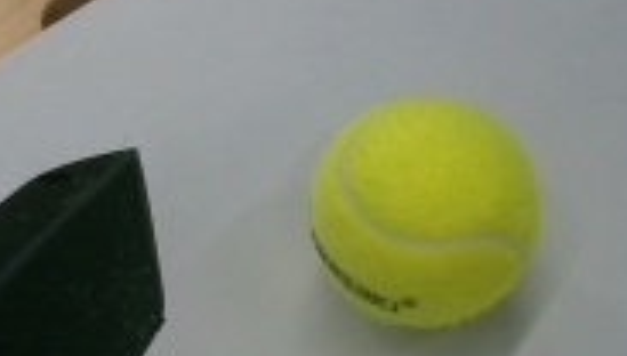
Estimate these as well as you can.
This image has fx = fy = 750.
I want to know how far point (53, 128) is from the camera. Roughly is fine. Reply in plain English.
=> The z-distance from the camera to point (53, 128) is 291 millimetres.
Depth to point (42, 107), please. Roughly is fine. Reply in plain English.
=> Point (42, 107) appears at a camera distance of 298 millimetres.
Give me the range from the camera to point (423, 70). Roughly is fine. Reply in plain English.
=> From the viewpoint of this photo, point (423, 70) is 303 millimetres away.
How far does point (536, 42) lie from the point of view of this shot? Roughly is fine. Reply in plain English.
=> Relative to the camera, point (536, 42) sits at a depth of 311 millimetres.
